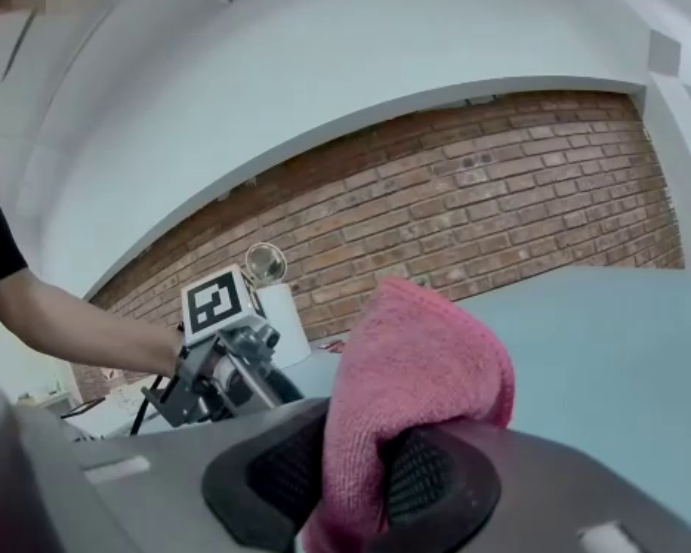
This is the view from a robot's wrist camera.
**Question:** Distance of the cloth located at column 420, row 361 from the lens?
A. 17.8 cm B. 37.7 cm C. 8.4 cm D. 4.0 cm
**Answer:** C. 8.4 cm

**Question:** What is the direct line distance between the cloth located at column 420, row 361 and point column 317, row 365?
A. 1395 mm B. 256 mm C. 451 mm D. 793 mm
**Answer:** C. 451 mm

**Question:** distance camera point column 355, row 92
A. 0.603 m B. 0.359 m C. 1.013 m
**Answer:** A. 0.603 m

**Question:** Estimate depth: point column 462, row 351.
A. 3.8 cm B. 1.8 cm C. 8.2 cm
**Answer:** C. 8.2 cm

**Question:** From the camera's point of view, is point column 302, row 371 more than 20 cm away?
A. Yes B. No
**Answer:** A. Yes

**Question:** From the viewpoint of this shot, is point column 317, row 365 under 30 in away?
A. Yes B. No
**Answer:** A. Yes

